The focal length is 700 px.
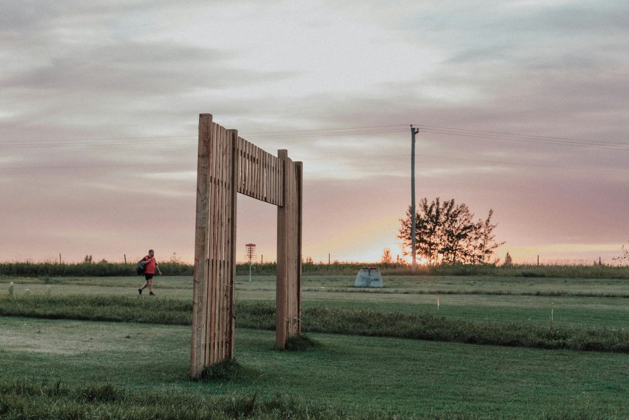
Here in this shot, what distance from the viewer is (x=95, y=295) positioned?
969 inches

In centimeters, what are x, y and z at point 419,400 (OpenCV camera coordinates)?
(132, 239, 882)

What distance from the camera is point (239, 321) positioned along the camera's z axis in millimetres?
17906

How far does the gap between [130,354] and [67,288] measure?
23719 millimetres

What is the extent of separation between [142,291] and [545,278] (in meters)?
27.9

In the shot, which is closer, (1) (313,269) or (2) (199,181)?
(2) (199,181)

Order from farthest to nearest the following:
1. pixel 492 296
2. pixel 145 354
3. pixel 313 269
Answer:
pixel 313 269 > pixel 492 296 > pixel 145 354

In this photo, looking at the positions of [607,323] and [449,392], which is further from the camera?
[607,323]

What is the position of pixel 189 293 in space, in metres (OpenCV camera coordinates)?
(-5.52, 3.66, 30.94)

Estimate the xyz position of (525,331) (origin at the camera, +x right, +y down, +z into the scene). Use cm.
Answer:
(478, 274, 1585)

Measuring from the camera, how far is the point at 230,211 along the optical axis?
10.5 m

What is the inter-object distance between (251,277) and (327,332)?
33.6 metres

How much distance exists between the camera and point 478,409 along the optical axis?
8.38m

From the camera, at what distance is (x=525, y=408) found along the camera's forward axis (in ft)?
28.3

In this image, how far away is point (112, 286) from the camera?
3688 cm

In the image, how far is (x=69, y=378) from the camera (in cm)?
960

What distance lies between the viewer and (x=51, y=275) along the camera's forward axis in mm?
53719

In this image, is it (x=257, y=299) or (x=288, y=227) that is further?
(x=257, y=299)

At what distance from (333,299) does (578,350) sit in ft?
43.0

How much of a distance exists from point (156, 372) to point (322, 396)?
2.77 metres

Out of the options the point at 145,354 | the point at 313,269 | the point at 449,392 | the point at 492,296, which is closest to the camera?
the point at 449,392

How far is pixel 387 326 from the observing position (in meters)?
16.7

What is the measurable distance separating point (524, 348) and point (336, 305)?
30.7ft
